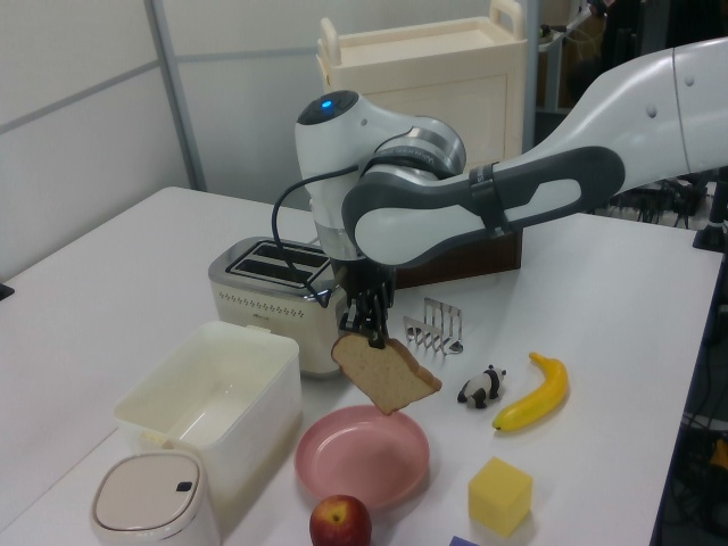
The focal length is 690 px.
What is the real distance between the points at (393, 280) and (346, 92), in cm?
28.7
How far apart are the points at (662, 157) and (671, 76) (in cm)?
6.7
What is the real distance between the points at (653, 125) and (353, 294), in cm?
39.9
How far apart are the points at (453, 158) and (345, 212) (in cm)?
12.8
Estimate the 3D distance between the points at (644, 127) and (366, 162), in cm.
27.7
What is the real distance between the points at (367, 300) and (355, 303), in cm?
1.8
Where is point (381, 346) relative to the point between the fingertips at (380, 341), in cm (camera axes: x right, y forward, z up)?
0.1, -1.2, -0.5
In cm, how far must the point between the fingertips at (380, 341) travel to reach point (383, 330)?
2.2
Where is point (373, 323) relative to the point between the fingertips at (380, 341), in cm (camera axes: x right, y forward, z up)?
-1.0, -5.0, 2.9
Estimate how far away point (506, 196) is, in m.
0.605
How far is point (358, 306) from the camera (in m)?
0.851
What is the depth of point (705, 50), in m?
0.568
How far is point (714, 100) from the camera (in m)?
0.553
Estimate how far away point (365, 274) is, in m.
0.823
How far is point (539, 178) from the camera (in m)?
0.591
